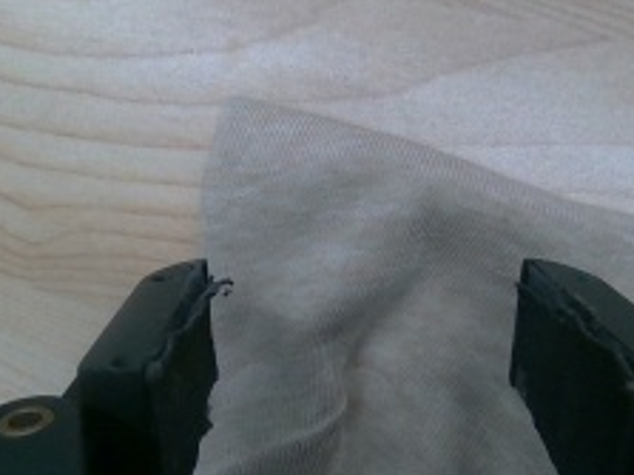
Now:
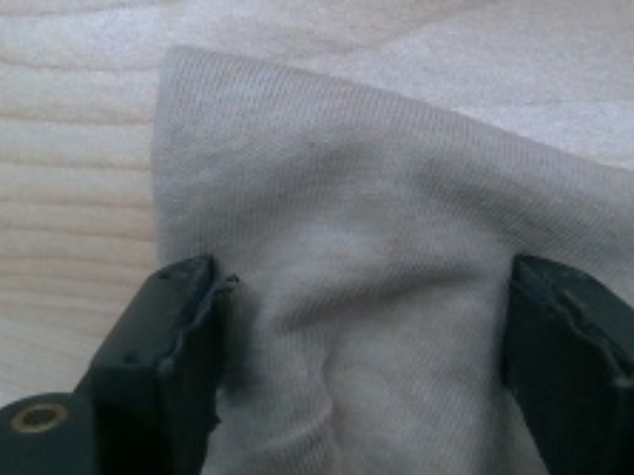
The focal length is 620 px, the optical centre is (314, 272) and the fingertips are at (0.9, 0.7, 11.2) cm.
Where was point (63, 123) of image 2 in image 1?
[139, 147]
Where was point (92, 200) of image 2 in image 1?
[160, 211]
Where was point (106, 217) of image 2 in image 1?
[171, 226]
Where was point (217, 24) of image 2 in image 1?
[268, 69]
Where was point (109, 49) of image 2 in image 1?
[179, 87]
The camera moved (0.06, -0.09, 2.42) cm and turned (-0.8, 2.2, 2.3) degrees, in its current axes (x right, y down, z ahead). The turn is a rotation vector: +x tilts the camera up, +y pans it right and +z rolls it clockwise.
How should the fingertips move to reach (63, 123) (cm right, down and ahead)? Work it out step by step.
In image 1: (139, 147)
Lens distortion: small
With the camera's turn undone = (139, 147) rotated by (0.8, -2.2, -2.3) degrees = (107, 144)
Disparity in x = 107 - 63 = 44 px
Pixels from centre = 107 - 314 = -207 px
Depth = (focal length * move right - pixels from centre * move ahead) / disparity = (620 * 0.06 - (-207) * 2.42) / 44 = (37.2 - (-500.94)) / 44 = 538.14 / 44 = 12.2 cm
Right of the camera = (x - centre x) * depth / focal length = (63 - 314) * 12.2 / 620 = -4.9 cm
Down from the camera = (y - centre y) * depth / focal length = (123 - 272) * 12.2 / 620 = -2.9 cm
Offset = (right, down, depth) - fingertips = (-4.9, -2.9, 12.2) - (0.9, 0.7, 11.2) = (-5.8, -3.6, 1.0) cm
Between the fingers? no
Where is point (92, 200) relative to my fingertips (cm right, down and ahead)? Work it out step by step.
In image 1: (160, 211)
Lens distortion: small
With the camera's turn undone = (160, 211) rotated by (0.8, -2.2, -2.3) degrees = (132, 208)
Disparity in x = 132 - 92 = 40 px
Pixels from centre = 132 - 314 = -182 px
Depth = (focal length * move right - pixels from centre * move ahead) / disparity = (620 * 0.06 - (-182) * 2.42) / 40 = (37.2 - (-440.44)) / 40 = 477.64 / 40 = 11.9 cm
Right of the camera = (x - centre x) * depth / focal length = (92 - 314) * 11.9 / 620 = -4.3 cm
Down from the camera = (y - centre y) * depth / focal length = (200 - 272) * 11.9 / 620 = -1.4 cm
Offset = (right, down, depth) - fingertips = (-4.3, -1.4, 11.9) - (0.9, 0.7, 11.2) = (-5.2, -2.1, 0.7) cm
Between the fingers? no
